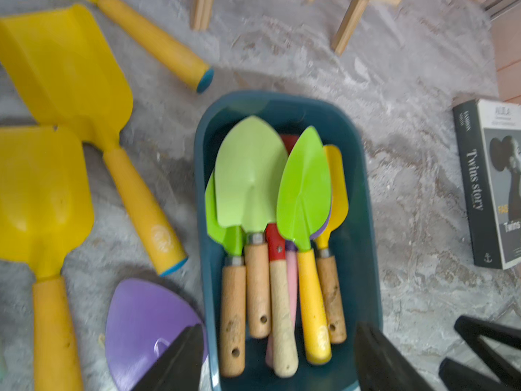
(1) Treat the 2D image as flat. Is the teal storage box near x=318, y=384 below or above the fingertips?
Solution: below
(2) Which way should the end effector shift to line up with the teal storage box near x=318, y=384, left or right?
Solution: right
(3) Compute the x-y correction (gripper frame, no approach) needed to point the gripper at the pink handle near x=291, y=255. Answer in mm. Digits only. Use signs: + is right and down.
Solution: (12, 73)
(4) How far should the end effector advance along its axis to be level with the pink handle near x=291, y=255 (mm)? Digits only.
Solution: 130
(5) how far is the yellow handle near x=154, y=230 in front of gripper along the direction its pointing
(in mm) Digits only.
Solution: 92
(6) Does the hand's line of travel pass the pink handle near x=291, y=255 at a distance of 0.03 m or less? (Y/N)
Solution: N
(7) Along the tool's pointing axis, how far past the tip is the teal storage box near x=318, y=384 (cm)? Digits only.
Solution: 5.6
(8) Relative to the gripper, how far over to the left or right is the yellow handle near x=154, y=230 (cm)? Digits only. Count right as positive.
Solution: -9.4
